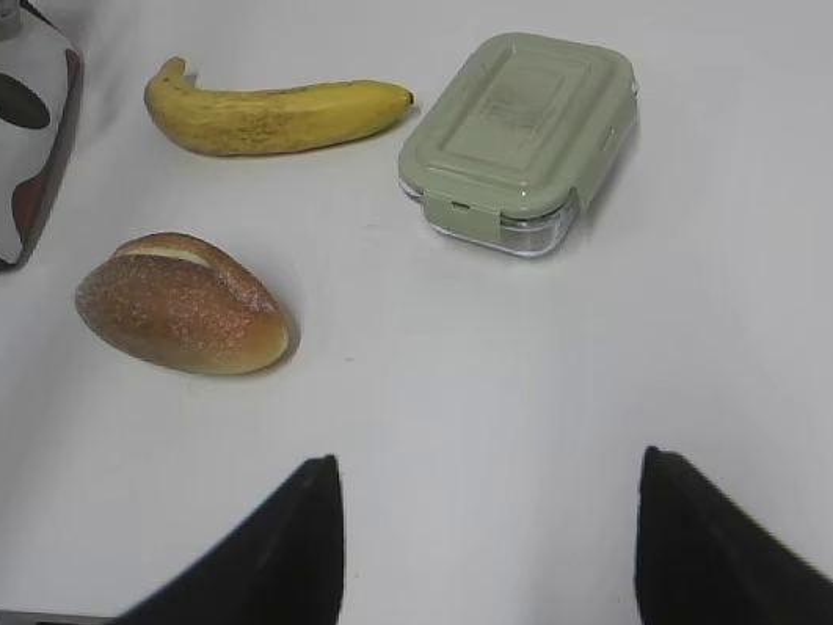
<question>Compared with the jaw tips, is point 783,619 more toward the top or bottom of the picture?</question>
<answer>Point 783,619 is closer to the bottom edge than the jaw tips.</answer>
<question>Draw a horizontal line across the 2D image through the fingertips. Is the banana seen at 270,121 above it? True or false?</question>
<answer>True.</answer>
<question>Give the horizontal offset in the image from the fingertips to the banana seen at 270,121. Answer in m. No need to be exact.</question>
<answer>About 0.13 m to the left.</answer>
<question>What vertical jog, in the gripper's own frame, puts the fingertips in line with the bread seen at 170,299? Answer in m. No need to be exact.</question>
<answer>The gripper should go 0.06 m down.</answer>
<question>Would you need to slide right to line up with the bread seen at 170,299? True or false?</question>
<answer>false</answer>
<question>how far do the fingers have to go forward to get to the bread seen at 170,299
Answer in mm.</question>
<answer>Approx. 257 mm.</answer>
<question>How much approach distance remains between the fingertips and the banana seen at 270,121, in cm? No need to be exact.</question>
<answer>Estimated 41 cm.</answer>
